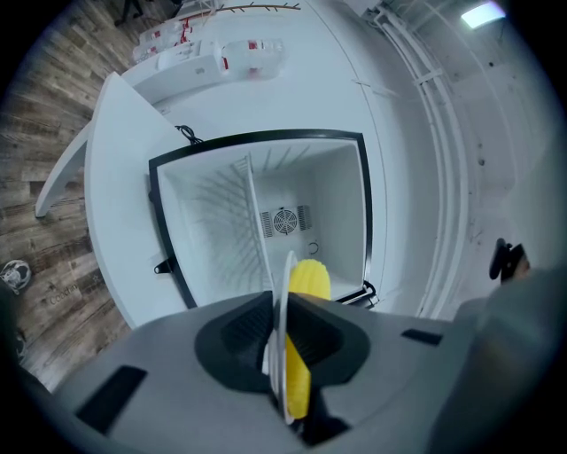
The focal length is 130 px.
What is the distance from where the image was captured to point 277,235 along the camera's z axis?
1.518 ft

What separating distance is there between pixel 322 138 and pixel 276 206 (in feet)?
0.853

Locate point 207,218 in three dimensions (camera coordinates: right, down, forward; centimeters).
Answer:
(-24.0, -2.5, 39.1)

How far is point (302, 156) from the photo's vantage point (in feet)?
0.991

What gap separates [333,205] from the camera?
1.241 ft

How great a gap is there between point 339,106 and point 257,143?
70.2 centimetres

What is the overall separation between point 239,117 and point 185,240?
53.6cm

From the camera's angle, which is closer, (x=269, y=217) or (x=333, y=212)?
(x=333, y=212)

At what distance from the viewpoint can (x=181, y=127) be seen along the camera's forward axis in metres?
0.381

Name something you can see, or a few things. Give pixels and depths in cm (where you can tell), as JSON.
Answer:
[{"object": "plate", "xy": [283, 299], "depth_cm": 10.0}, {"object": "corn", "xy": [309, 278]}]

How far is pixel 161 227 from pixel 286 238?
1.194 ft

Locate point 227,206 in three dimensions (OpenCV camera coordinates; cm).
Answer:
(-18.3, -6.6, 41.4)

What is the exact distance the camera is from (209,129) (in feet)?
1.441

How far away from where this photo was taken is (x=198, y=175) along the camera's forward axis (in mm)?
278

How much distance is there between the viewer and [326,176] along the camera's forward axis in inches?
14.81

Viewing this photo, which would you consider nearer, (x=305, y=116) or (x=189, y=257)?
(x=189, y=257)

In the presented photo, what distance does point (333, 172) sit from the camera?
33.9 cm

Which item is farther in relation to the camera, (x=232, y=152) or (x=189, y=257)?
(x=189, y=257)
